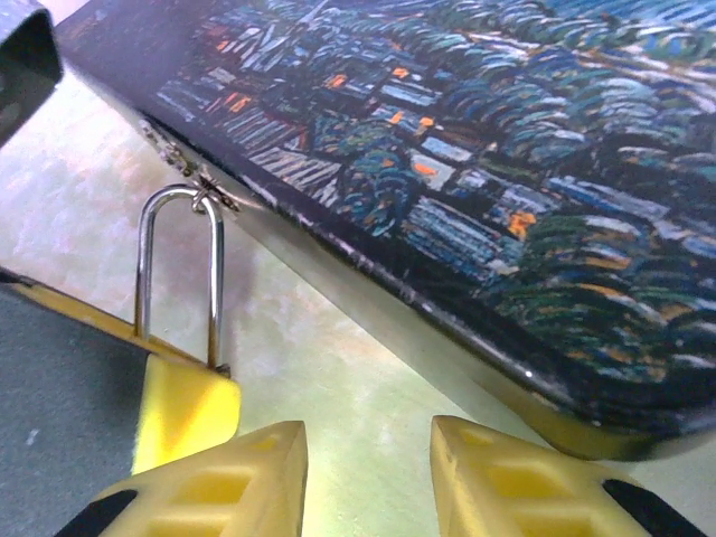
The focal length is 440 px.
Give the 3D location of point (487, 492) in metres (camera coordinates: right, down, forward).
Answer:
(0.018, 0.032, 0.062)

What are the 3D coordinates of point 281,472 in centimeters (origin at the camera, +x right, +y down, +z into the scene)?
(-1.3, 3.2, 6.9)

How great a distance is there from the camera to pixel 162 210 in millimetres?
235

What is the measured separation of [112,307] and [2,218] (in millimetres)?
169

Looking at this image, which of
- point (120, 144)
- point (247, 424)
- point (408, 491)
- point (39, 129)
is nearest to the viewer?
point (408, 491)

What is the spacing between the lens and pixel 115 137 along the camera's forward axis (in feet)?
0.999

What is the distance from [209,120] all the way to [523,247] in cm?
8.1

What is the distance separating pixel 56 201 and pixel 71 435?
256 millimetres

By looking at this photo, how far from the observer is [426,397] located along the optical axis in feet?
0.438

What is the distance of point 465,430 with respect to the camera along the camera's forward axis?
83 millimetres

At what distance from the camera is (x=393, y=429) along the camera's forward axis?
0.434 feet

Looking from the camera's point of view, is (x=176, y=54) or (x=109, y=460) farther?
(x=176, y=54)

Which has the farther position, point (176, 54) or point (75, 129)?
point (75, 129)

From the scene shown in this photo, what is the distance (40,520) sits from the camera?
8.6 centimetres

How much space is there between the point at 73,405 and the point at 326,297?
88mm

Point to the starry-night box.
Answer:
(469, 168)

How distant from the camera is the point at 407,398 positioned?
135 millimetres

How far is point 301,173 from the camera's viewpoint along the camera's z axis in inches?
3.54
